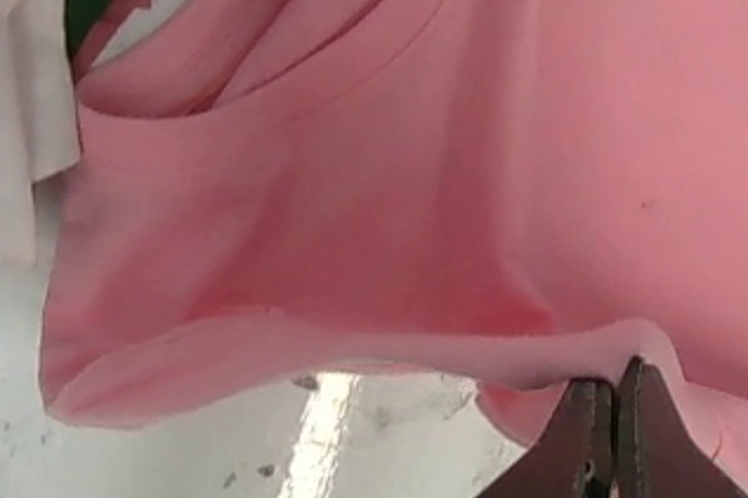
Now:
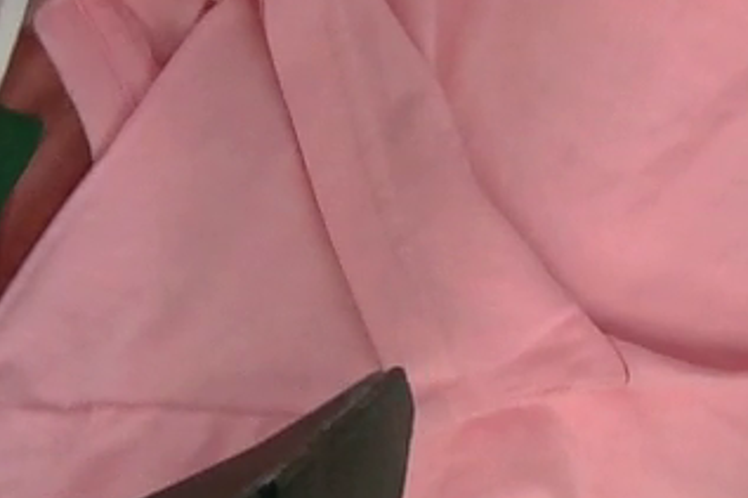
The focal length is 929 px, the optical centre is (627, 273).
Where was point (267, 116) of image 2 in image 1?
out of view
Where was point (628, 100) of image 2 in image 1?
out of view
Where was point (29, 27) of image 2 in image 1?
out of view
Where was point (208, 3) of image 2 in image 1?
out of view
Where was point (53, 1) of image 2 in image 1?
out of view
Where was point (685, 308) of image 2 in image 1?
out of view
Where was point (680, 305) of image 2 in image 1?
out of view
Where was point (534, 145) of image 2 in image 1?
out of view
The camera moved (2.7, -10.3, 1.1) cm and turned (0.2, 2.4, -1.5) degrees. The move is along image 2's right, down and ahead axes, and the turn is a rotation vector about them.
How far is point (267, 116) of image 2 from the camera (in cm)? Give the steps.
Same point in image 1: out of view, so can't triangulate
Depth ≈ 26.4 cm
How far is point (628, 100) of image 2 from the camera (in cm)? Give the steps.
Same point in image 1: out of view, so can't triangulate
Depth ≈ 32.7 cm
